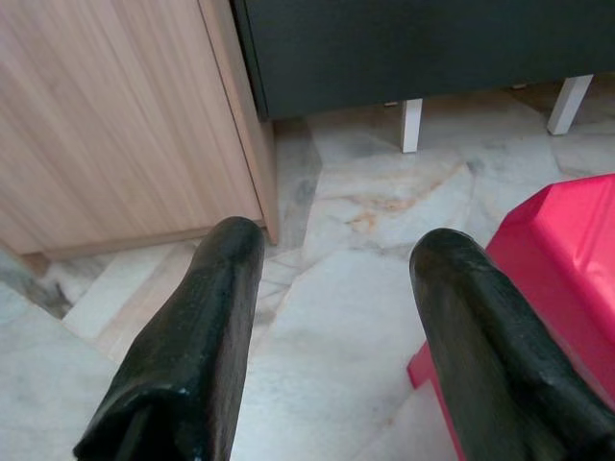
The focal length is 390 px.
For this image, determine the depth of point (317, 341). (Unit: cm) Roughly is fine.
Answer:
approx. 73 centimetres
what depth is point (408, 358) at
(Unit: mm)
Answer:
approx. 686 millimetres
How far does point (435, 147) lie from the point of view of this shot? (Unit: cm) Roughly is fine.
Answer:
approx. 106 centimetres
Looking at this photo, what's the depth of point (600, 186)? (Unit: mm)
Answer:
approx. 316 millimetres
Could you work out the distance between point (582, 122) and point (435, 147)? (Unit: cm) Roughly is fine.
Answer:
approx. 41 centimetres
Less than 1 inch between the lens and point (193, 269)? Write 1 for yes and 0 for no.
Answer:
0
